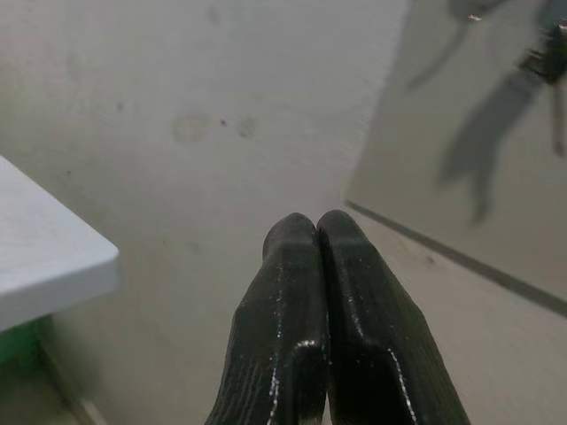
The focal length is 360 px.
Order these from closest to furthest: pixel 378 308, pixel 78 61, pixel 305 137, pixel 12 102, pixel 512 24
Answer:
1. pixel 378 308
2. pixel 512 24
3. pixel 305 137
4. pixel 78 61
5. pixel 12 102

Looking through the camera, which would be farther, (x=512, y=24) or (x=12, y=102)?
(x=12, y=102)

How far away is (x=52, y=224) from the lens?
40.0 centimetres

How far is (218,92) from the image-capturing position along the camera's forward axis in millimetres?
405

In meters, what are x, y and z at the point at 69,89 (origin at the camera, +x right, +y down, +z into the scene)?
(-0.383, -0.213, 0.634)

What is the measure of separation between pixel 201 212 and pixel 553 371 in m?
0.38

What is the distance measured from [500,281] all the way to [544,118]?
0.12 meters

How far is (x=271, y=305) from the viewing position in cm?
6.2

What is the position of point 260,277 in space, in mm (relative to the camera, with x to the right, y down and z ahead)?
(-5, 13, 70)

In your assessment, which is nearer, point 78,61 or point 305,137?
point 305,137

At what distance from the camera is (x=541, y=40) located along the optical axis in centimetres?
21.9

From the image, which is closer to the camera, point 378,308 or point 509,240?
point 378,308

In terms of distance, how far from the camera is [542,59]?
8.66 inches

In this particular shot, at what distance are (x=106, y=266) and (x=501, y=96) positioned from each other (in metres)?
0.38

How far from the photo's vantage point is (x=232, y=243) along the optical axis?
1.410 feet

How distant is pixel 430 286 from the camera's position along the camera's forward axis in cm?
29.0

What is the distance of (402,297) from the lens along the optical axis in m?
0.07

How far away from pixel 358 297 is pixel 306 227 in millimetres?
27

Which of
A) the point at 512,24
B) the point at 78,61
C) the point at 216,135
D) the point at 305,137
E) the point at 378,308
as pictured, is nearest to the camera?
the point at 378,308

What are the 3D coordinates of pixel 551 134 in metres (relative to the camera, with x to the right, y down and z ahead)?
(0.168, -0.047, 0.224)

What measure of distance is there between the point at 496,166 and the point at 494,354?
14.1 centimetres

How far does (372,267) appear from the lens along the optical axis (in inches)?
2.77

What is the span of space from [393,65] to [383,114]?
0.126ft
